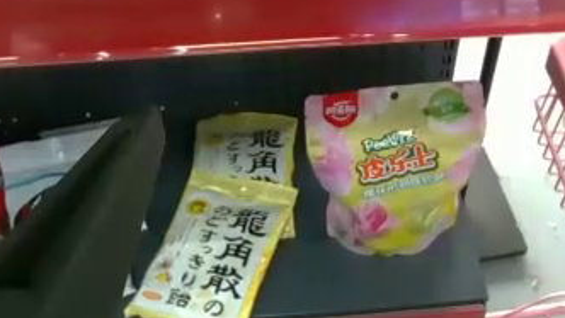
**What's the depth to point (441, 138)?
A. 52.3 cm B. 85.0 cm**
A

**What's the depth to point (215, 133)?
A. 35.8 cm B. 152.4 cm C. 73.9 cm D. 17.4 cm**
C

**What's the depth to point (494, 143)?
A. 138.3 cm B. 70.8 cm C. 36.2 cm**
A

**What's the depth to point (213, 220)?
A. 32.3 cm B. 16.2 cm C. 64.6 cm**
C

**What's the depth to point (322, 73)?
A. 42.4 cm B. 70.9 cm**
B

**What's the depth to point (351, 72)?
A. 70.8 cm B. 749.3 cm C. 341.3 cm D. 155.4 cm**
A

